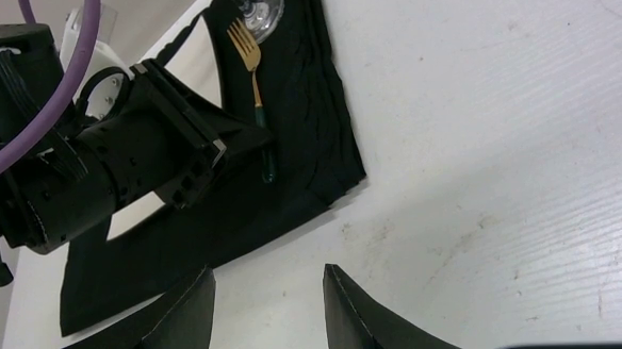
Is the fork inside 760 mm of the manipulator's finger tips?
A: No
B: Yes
B
